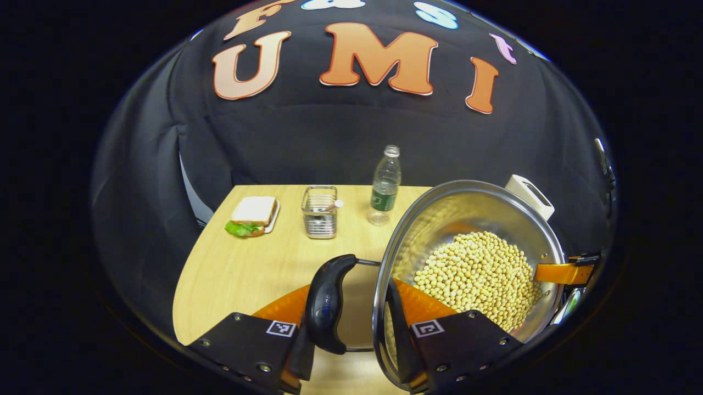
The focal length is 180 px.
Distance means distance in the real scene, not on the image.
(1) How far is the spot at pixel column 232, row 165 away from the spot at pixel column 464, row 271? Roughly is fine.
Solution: 0.74 metres
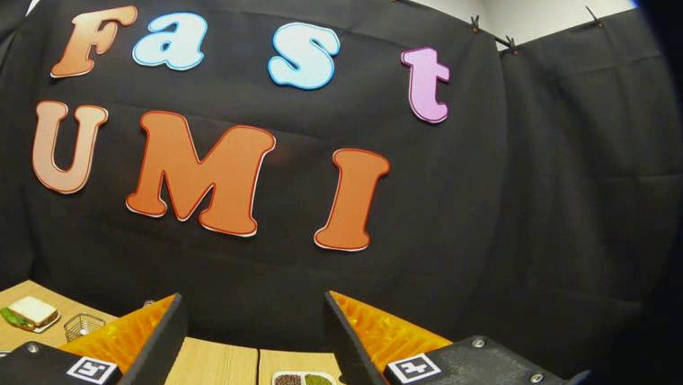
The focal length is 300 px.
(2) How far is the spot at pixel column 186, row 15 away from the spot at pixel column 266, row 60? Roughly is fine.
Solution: 0.31 metres
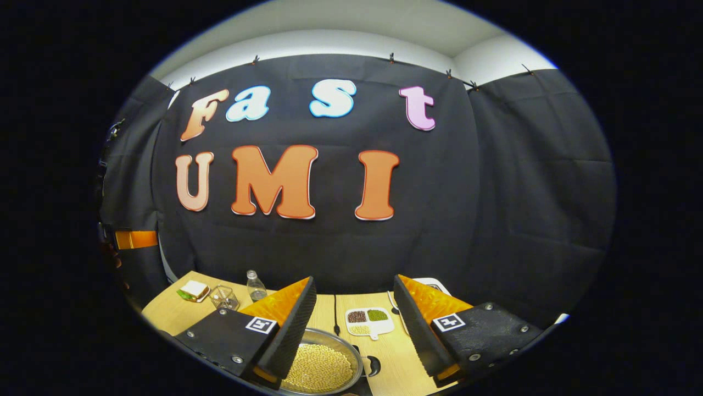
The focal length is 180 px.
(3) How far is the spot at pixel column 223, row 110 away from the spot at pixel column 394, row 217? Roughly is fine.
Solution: 0.96 metres
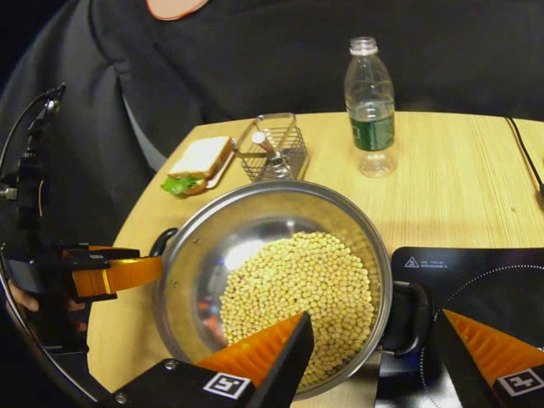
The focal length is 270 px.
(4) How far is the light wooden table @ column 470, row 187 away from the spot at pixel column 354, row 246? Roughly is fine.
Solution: 0.22 metres
